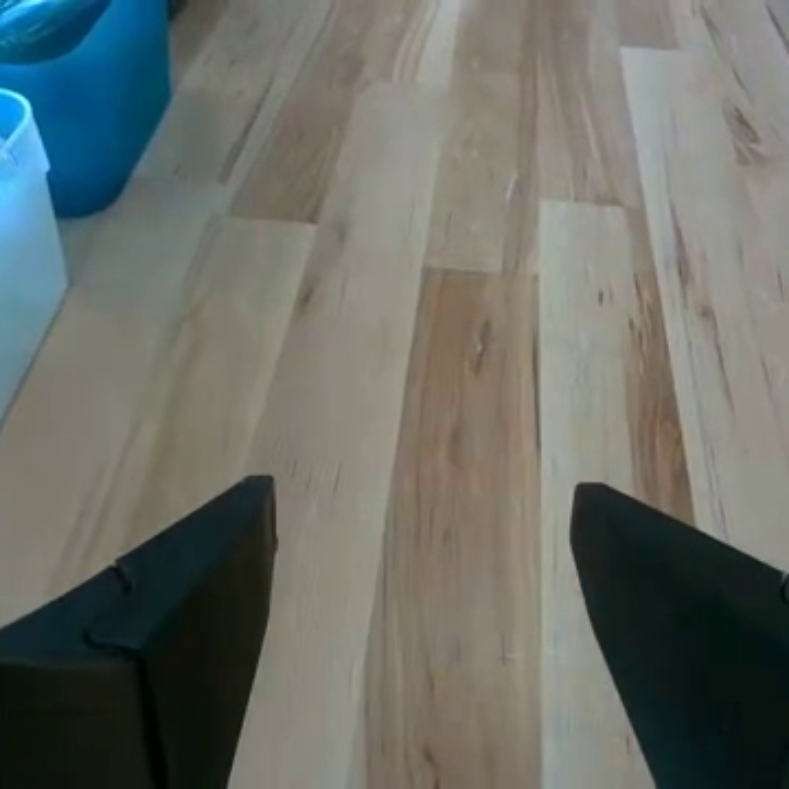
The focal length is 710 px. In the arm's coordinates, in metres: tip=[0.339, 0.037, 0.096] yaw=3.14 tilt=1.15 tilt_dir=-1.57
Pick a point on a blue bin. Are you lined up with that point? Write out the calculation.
Blue bin: at (97, 90)
Spot straight below the gripper: (407, 732)
Offset right in the image ≈ -0.106 m
Offset up in the image ≈ 0.196 m
Image right, in the arm's axes = (cos(yaw), sin(yaw)) = (cos(3.14), sin(3.14)) = (-1.000, 0.002)
Image up, in the arm's axes = (-sin(yaw), cos(yaw)) = (-0.002, -1.000)
Move = offset right × image right + offset up × image up = -0.106 × (-1.000, 0.002) + 0.196 × (-0.002, -1.000) = (0.106, -0.196) m
Goal = tip + move = (0.339, 0.037) + (0.106, -0.196) = (0.445, -0.159) m
Length of the move = √(0.106² + (-0.196)²) = 0.223 m
Lined up (within 0.02 m)? 0.223 ≥ 0.02, so no
